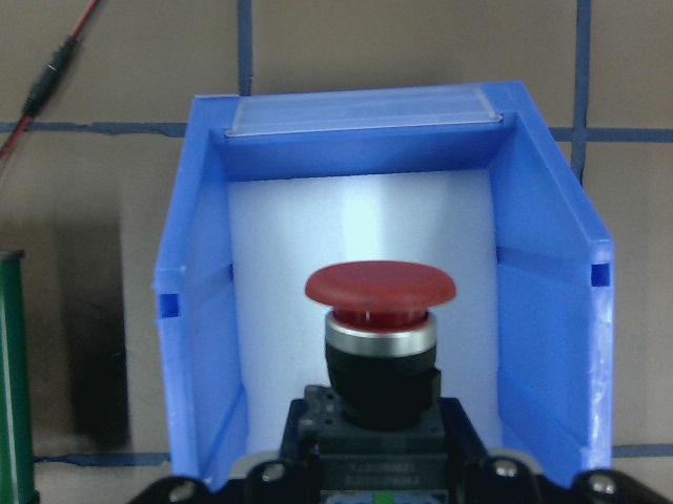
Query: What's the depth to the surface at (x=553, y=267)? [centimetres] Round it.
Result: Approximately 25 centimetres
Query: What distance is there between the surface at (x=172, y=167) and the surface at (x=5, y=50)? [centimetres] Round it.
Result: Approximately 14 centimetres
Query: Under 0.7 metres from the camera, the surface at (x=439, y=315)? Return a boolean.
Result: True
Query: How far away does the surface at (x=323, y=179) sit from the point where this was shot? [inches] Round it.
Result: Approximately 12 inches
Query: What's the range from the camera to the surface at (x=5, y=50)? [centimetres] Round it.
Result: Approximately 33 centimetres
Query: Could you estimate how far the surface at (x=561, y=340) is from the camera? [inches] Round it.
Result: Approximately 10 inches
